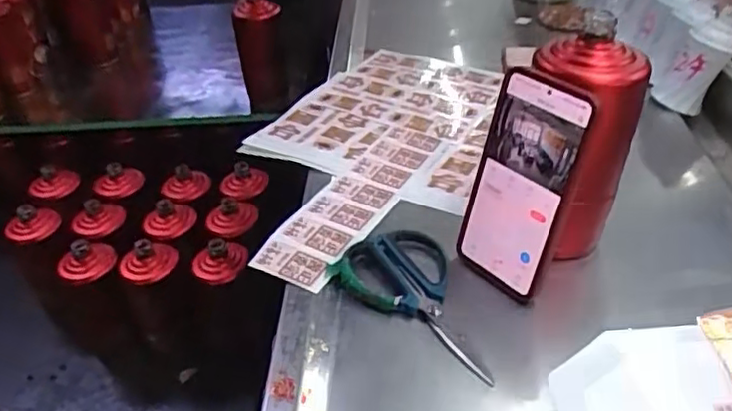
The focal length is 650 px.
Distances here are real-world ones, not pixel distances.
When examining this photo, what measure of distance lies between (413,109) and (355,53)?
0.194m

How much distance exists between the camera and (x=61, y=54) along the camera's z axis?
1.428m

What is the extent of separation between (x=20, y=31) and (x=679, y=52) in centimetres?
118.9

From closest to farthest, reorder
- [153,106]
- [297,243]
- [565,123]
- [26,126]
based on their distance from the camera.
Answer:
[565,123] → [297,243] → [26,126] → [153,106]

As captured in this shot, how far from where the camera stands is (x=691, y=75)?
0.765m

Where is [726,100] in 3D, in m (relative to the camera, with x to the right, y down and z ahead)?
(0.452, -0.132, 0.810)

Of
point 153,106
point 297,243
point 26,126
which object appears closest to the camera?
point 297,243

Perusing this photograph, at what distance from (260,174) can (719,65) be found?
2.127 feet

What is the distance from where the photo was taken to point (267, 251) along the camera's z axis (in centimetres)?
54.7

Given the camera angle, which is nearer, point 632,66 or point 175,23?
point 632,66

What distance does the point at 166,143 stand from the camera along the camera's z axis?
1149 mm

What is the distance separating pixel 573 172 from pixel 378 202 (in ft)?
0.678

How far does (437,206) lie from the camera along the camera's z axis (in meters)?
0.617

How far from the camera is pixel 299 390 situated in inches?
17.41

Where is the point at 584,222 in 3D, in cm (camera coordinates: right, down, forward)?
(17.5, 1.4, 51.7)

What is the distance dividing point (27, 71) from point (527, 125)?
1151 mm

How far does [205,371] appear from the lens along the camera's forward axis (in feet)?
3.086

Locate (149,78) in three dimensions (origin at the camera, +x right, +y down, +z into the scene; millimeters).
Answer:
(-513, -301, 1528)

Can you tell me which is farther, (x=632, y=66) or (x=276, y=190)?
(x=276, y=190)

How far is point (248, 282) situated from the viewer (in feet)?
3.462

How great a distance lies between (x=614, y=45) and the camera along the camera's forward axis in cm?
47.5

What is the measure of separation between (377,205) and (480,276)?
0.415 ft

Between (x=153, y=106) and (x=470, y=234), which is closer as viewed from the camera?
(x=470, y=234)
